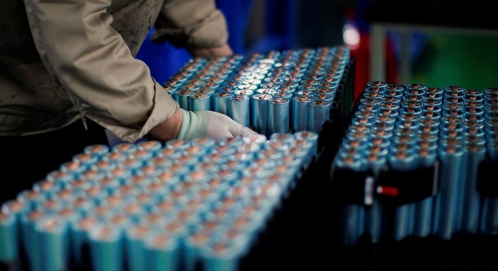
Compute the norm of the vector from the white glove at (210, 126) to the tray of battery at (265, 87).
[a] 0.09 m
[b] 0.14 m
b
